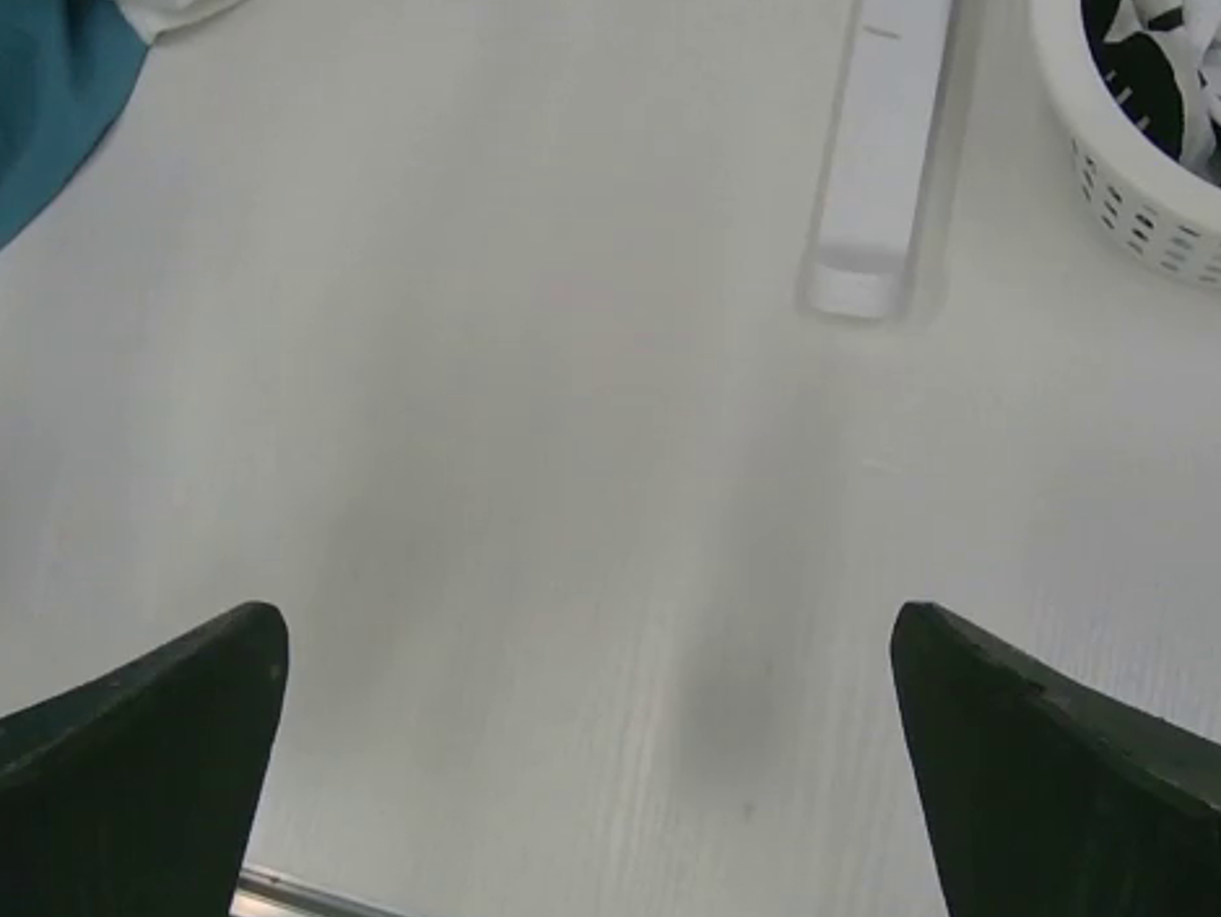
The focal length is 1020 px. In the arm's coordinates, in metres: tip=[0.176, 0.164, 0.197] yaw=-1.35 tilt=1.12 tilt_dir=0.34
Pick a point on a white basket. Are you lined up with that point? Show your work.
White basket: pixel (1188, 229)
Going straight down, the gripper lands at: (730, 680)
Error right in the image ~ 0.124 m
Error up in the image ~ 0.103 m
Image right, in the arm's axes = (cos(yaw), sin(yaw)) = (cos(-1.35), sin(-1.35)) = (0.219, -0.976)
Image up, in the arm's axes = (-sin(yaw), cos(yaw)) = (0.976, 0.219)
Move = error right * image right + error up * image up = 0.124 * (0.219, -0.976) + 0.103 * (0.976, 0.219) = (0.128, -0.098) m
Target = tip + move = (0.176, 0.164) + (0.128, -0.098) = (0.304, 0.066) m
Length of the move = sqrt(0.128**2 + (-0.098)**2) = 0.161 m
Lined up (within 0.02 m)? 0.161 >= 0.02, so no
